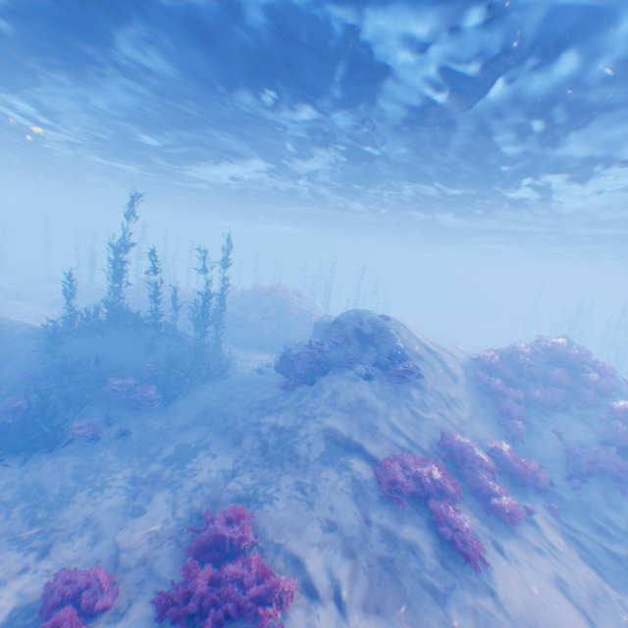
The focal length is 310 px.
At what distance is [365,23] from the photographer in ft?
26.3

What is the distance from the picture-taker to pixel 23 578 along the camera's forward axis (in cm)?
718

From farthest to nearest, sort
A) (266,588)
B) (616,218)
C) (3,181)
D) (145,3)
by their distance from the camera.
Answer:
(3,181), (616,218), (145,3), (266,588)

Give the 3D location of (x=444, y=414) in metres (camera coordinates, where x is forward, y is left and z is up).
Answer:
(12.10, -5.01, -3.88)

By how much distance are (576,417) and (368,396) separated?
9.19 meters

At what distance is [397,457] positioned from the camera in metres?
9.41

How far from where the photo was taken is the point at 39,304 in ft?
88.8

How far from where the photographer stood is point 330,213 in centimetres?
3472

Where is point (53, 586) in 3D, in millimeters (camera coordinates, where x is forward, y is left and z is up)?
(6516, 5406, -5650)

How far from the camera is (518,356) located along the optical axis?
15594 millimetres

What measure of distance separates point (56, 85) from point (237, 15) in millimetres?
10988

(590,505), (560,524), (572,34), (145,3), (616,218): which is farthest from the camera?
(616,218)

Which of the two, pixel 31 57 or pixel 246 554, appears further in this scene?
pixel 31 57

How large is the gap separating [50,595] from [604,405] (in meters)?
19.4

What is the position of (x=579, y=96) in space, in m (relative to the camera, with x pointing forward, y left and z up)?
(9.69, -8.19, 6.71)

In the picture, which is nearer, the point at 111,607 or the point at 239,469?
the point at 111,607

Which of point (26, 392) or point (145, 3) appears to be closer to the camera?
point (145, 3)

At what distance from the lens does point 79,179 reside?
35.3 meters

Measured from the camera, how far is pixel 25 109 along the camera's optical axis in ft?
55.9

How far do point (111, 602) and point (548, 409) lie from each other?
636 inches

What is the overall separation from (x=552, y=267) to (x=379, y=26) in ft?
208

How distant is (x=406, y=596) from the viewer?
6656 millimetres

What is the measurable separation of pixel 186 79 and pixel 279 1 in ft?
19.1
